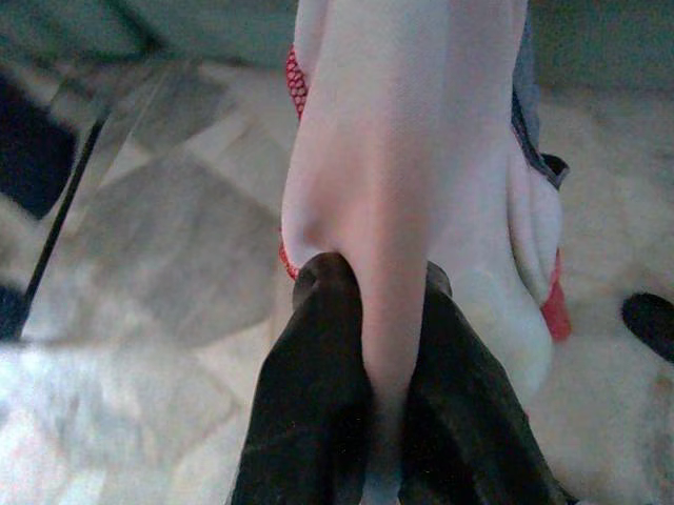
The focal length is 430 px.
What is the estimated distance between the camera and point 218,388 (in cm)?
64.8

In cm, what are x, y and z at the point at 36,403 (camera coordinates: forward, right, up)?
(71.9, -51.5, -26.0)

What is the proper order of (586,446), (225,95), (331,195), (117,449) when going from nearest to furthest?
(331,195) → (586,446) → (117,449) → (225,95)

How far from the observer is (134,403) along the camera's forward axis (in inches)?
26.57

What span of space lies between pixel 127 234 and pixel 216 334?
28.1 cm

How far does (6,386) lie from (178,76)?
2.162 feet

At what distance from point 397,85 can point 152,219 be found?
81.0 centimetres

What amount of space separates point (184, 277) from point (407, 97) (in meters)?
0.727

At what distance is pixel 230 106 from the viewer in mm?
813

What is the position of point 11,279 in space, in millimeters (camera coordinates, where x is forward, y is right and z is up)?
(819, -635, -55)

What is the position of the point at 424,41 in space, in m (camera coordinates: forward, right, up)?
(0.060, 0.012, 0.030)

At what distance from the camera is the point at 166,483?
24.54 inches

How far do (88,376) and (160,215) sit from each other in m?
0.302

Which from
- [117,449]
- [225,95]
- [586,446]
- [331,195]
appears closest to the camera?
[331,195]

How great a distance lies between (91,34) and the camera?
786mm

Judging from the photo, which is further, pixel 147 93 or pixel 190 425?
pixel 147 93

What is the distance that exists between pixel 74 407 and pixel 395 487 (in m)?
0.806

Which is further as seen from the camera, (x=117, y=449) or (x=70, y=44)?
(x=70, y=44)

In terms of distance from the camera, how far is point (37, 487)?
2.204ft

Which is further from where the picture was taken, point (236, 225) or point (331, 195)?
point (236, 225)

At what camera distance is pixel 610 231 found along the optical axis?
1.934 ft

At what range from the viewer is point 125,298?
2.445 ft

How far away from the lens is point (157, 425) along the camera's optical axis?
25.77 inches
